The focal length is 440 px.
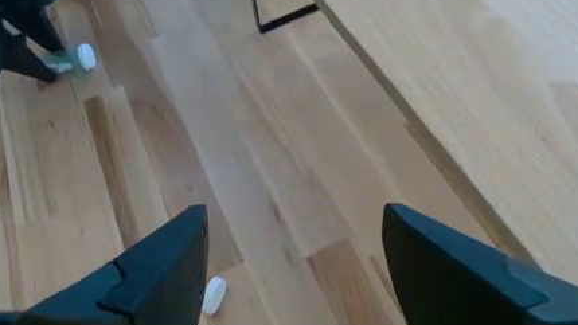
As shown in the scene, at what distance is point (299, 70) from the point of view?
17.05 inches

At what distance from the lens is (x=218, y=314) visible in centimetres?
32.7

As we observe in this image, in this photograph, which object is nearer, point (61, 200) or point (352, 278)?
point (352, 278)

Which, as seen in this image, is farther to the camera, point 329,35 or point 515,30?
point 329,35

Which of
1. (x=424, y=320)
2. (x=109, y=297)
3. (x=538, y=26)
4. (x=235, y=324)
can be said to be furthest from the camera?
(x=235, y=324)

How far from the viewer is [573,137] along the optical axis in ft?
0.705

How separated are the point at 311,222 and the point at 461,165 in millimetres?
165

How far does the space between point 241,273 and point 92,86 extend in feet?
0.855

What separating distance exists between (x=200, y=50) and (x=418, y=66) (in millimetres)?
279

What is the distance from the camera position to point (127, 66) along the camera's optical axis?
17.88 inches

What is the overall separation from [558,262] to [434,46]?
0.414 ft

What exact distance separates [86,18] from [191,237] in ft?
1.645

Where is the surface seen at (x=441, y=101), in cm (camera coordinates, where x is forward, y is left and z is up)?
(23.1, -7.9, 3.2)

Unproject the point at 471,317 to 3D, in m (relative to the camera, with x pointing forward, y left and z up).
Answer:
(0.073, -0.029, -0.025)

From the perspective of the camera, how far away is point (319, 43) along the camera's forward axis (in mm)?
447

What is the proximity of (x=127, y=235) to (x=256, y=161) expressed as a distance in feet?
0.417

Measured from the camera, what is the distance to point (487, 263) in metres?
0.075

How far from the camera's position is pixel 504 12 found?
25.5cm

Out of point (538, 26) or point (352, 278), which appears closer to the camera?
point (538, 26)

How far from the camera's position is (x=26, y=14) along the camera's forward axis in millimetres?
368

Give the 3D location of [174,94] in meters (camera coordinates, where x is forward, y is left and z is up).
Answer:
(0.430, 0.116, 0.069)

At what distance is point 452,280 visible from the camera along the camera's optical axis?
0.255ft

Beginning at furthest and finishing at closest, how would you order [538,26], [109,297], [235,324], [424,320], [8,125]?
[8,125], [235,324], [538,26], [424,320], [109,297]
